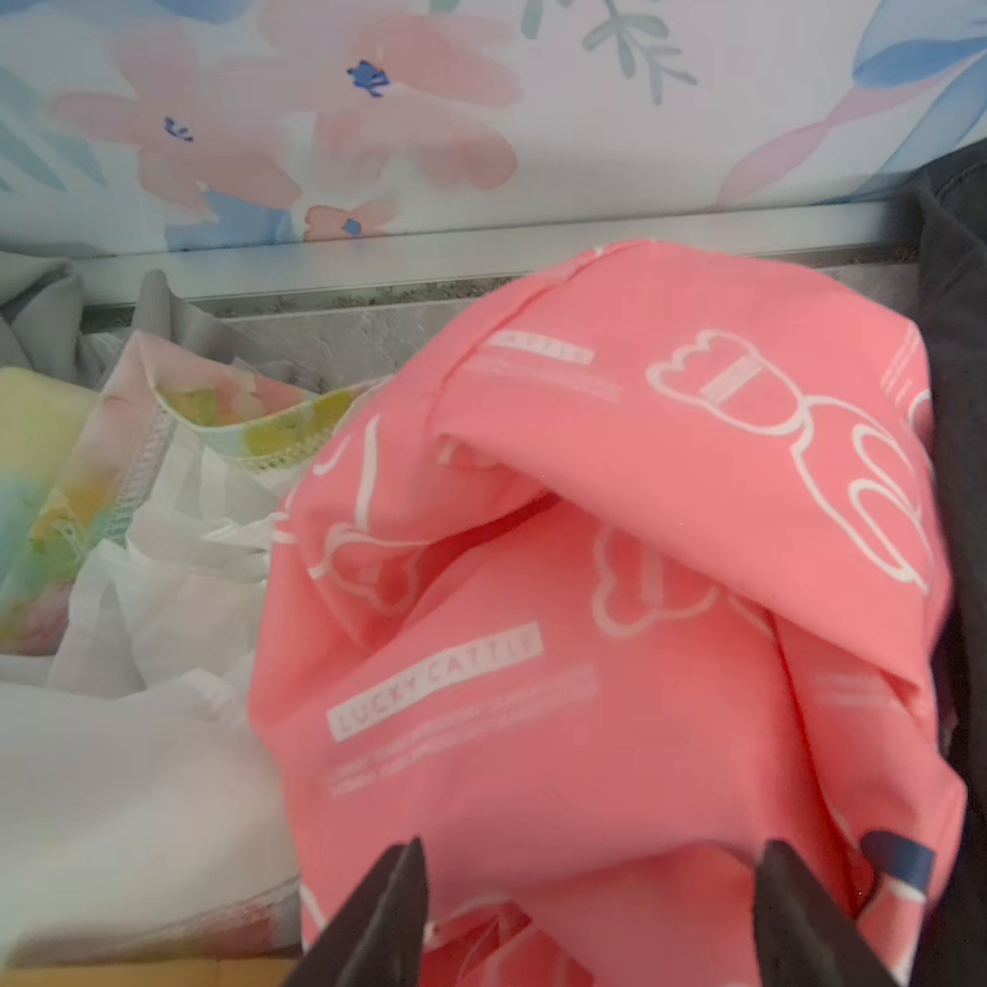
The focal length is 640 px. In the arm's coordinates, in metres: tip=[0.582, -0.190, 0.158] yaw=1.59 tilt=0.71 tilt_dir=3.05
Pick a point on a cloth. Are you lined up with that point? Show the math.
Cloth: pixel (606, 583)
Going straight down, the gripper lands at: (581, 865)
Offset right in the picture ≈ 0.005 m
Offset up in the picture ≈ 0.042 m
Picture right, in the arm's axes = (cos(yaw), sin(yaw)) = (cos(1.59), sin(1.59)) = (-0.019, 1.000)
Picture up, in the arm's axes = (-sin(yaw), cos(yaw)) = (-1.000, -0.019)
Move = offset right × picture right + offset up × picture up = 0.005 × (-0.019, 1.000) + 0.042 × (-1.000, -0.019) = (-0.042, 0.004) m
Goal = tip + move = (0.582, -0.190) + (-0.042, 0.004) = (0.540, -0.186) m
Length of the move = √((-0.042)² + 0.004²) = 0.042 m
Lined up (within 0.02 m)? 0.042 ≥ 0.02, so no
